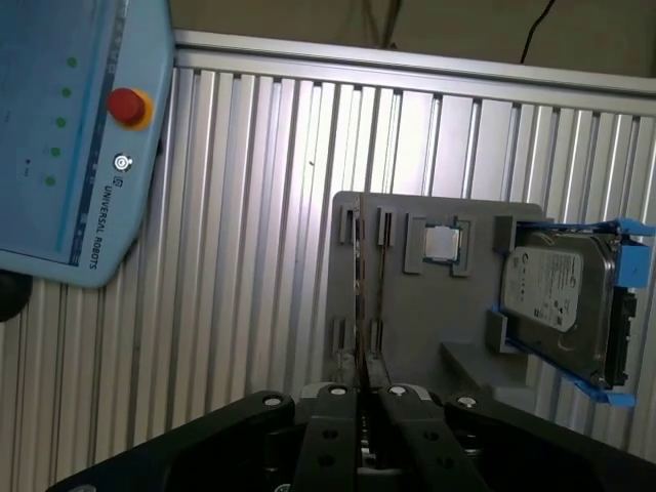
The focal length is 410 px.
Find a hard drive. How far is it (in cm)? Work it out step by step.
Location: (568, 304)
Edges: (556, 365), (584, 228)
Size in pixels = sqrt((584 - 556)**2 + (365 - 228)**2) = 140 px
Physical size ~ 10.2 cm
Distance = focal length * physical size / size in pixels = 410 * 10.2 / 140 = 29.9 cm
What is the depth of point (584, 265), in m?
0.275
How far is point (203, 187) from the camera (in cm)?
40.4
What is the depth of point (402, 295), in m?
0.401
